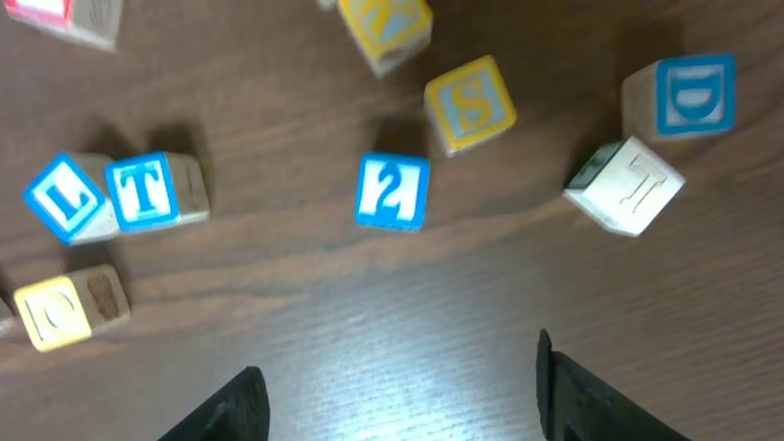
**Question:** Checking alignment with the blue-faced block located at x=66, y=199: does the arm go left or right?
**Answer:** left

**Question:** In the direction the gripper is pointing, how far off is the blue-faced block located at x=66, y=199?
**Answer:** about 11.2 cm

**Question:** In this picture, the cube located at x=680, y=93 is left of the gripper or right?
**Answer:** right

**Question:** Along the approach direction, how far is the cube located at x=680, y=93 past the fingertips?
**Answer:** about 11.4 cm

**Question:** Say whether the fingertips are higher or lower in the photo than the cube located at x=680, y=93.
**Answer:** lower

